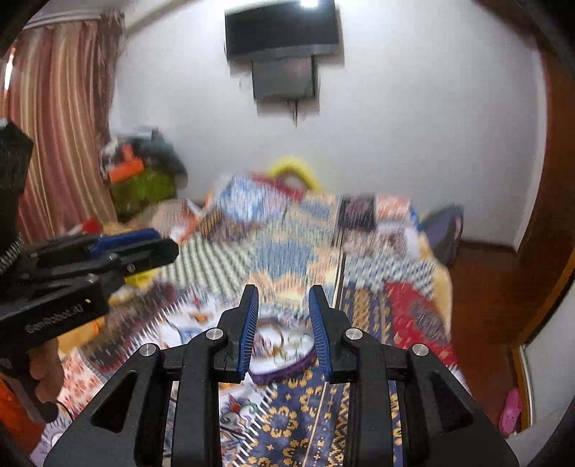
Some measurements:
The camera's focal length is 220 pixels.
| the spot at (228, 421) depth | 0.19 meters |
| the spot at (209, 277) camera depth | 0.42 meters |
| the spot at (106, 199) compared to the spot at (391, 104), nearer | The spot at (391, 104) |
